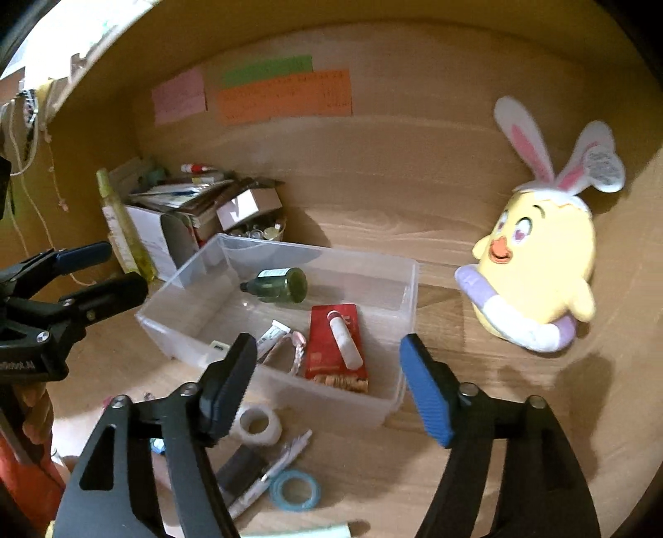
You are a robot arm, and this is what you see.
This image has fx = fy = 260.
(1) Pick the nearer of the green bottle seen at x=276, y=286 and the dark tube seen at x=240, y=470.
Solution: the dark tube
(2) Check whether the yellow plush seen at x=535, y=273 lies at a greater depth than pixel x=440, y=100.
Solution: no
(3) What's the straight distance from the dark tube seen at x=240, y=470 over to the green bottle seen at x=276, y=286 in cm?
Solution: 19.6 centimeters
